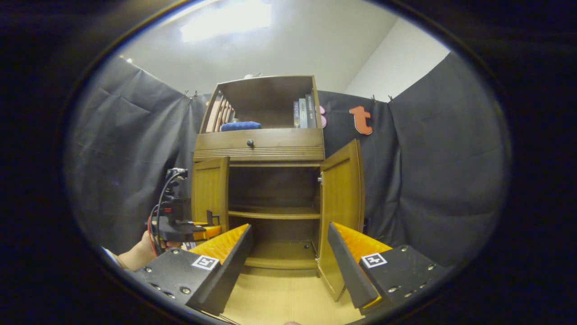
For the point at [228, 261] versus the point at [233, 152], closer to the camera is the point at [228, 261].
The additional distance from the camera to the point at [321, 104], beyond the point at [272, 188], is 153 mm.
The distance from the camera to the point at [325, 100] is 1046 mm.
The estimated depth of the point at [404, 226] from the camera is 743 mm.
Relative to the camera, the point at [255, 128] sits at a depth of 590 mm.
